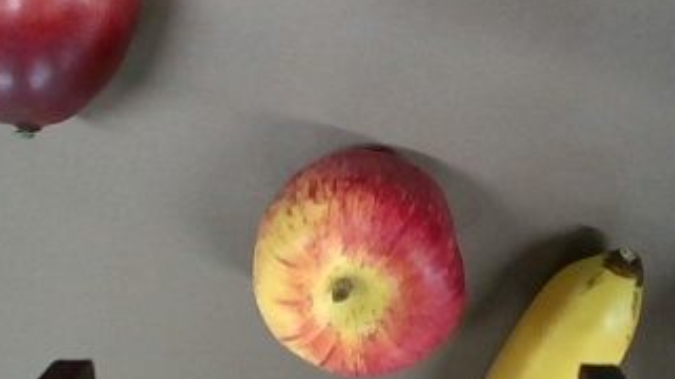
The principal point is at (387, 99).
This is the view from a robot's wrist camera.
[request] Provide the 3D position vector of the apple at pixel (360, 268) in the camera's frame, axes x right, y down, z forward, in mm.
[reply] -9, 54, 260
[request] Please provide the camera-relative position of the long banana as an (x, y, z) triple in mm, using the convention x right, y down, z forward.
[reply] 69, 79, 291
